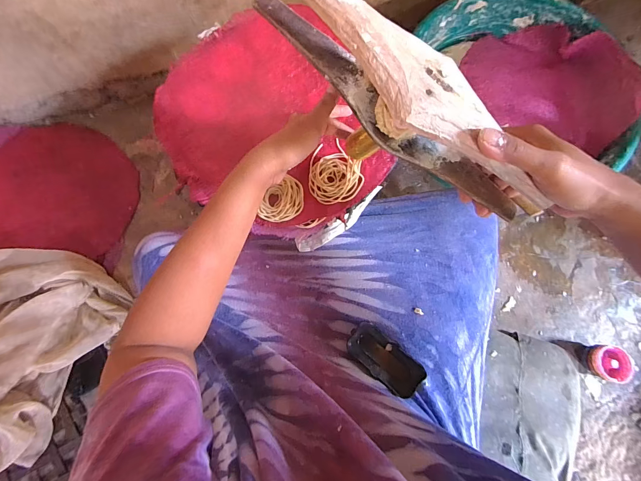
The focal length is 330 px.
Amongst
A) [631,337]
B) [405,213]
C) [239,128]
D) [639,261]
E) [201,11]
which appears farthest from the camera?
[631,337]

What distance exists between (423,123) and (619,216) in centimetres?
17.7

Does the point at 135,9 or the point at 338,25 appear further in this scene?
the point at 135,9

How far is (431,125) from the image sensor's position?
0.26 m

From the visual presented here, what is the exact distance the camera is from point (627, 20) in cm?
81.6

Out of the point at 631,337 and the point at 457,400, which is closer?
the point at 457,400

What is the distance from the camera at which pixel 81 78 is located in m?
0.68

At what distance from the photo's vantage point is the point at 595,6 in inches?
31.43

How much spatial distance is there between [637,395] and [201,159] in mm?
937

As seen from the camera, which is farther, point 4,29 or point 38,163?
point 38,163

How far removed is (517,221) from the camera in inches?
28.86

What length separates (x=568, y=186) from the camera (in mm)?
259

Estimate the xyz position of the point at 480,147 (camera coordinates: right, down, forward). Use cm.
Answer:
(12.8, -7.5, 26.0)

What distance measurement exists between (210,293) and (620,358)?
29.60 inches

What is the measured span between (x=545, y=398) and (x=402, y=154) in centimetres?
56.7

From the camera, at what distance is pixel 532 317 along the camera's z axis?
69.1 centimetres

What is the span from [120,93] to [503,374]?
1.00 meters

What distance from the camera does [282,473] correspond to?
10.07 inches

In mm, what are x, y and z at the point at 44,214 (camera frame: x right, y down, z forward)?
(-615, -60, 719)

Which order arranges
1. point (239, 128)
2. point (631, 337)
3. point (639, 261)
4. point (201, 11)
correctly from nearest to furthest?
point (639, 261)
point (239, 128)
point (201, 11)
point (631, 337)

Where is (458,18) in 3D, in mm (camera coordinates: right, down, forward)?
(289, -467, 667)

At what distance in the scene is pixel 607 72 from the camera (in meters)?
0.63

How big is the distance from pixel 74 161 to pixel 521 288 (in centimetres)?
103.3
